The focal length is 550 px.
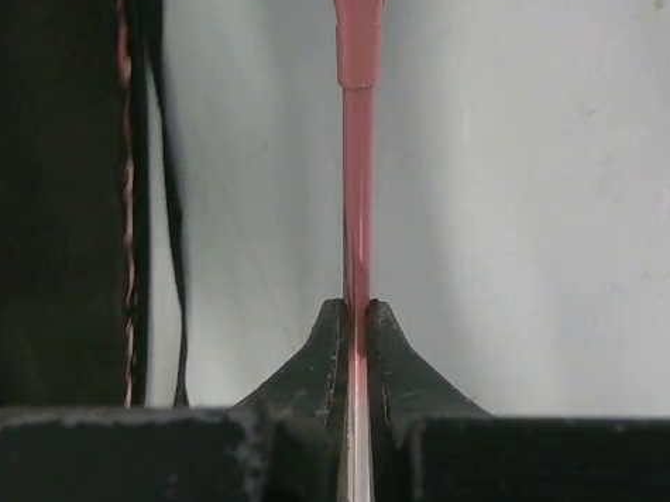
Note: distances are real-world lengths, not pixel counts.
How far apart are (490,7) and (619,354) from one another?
139 millimetres

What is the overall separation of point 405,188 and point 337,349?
118 millimetres

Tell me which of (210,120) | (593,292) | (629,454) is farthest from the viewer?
(210,120)

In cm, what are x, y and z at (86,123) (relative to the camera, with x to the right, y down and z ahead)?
(-10.3, -5.3, 23.3)

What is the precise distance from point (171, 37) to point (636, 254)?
0.20 m

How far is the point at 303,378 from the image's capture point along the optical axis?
0.09m

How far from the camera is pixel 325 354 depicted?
104mm

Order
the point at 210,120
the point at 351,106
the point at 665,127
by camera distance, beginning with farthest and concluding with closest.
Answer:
the point at 210,120, the point at 665,127, the point at 351,106

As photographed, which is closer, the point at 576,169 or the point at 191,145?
the point at 576,169

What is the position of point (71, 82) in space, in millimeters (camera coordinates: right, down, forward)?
(-108, -69, 229)

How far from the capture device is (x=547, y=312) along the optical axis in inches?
8.33

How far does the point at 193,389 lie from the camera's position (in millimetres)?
274

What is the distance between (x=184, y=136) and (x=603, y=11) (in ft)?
0.54

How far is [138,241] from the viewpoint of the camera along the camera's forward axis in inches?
9.84

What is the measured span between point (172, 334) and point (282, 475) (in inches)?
9.36

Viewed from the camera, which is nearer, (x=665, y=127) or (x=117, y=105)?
(x=665, y=127)

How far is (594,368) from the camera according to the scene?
213 millimetres

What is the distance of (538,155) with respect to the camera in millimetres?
195

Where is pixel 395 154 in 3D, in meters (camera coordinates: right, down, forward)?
(0.023, -0.037, 0.210)

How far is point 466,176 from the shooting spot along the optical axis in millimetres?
205

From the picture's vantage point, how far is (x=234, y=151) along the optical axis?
0.23 m

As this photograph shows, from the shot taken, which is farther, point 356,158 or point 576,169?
point 576,169

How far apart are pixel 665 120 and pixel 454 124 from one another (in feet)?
0.23
